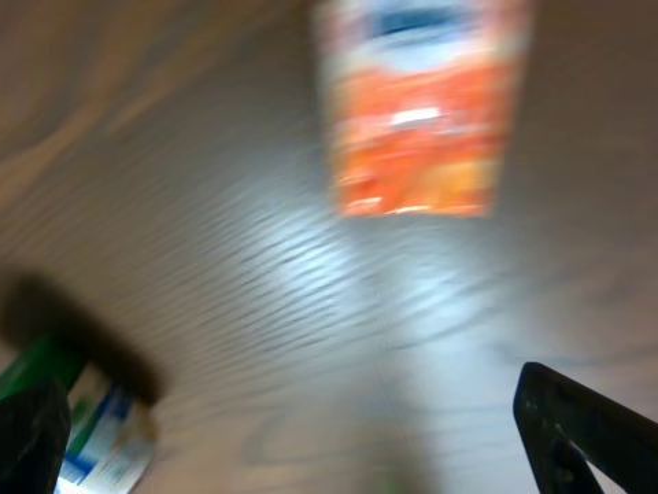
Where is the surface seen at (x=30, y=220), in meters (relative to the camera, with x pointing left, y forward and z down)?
(0.143, 0.199, -0.013)

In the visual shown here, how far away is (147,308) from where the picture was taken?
8.87 inches

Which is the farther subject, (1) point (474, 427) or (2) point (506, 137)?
(1) point (474, 427)

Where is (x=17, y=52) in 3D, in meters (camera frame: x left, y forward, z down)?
(0.121, 0.159, -0.076)

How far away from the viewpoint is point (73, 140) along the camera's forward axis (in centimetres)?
17.8

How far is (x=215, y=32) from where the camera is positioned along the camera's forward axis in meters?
0.156

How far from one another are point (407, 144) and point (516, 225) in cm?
6.3

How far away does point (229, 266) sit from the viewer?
0.210 m

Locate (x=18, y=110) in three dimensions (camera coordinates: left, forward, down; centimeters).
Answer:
(12.9, 17.1, -5.7)

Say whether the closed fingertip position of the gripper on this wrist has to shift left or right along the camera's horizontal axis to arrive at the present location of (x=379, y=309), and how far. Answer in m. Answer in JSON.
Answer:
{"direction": "right", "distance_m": 0.034}

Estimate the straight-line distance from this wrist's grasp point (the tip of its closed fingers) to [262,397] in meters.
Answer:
0.174

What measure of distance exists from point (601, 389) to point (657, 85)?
0.154 m

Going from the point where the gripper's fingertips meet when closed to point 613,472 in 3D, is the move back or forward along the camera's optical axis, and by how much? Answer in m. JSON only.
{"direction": "back", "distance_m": 0.021}

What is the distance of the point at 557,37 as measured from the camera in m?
0.158

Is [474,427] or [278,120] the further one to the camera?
[474,427]

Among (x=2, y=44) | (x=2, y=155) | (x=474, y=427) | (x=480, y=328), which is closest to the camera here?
(x=2, y=44)

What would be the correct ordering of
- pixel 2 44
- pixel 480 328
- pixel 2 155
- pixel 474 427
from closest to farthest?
pixel 2 44 → pixel 2 155 → pixel 480 328 → pixel 474 427

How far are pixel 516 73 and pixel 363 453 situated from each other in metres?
0.228

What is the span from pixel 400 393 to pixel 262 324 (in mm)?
88

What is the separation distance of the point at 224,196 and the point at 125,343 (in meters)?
0.113

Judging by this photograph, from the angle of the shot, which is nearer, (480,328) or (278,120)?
(278,120)

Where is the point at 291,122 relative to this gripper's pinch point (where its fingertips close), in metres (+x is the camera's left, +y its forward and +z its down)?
(0.005, 0.079, -0.083)

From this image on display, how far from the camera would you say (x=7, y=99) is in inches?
6.64

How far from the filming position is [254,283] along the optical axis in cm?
21.5

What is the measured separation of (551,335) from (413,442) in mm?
105

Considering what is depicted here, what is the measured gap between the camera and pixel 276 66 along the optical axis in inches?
6.41

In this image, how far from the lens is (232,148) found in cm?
17.9
